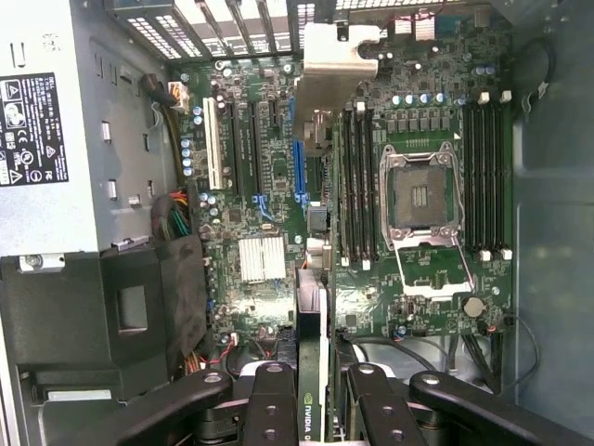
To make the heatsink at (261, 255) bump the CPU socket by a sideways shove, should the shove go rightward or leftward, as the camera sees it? rightward
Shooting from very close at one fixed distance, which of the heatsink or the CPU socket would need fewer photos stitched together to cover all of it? the heatsink
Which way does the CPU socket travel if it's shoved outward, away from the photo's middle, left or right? right
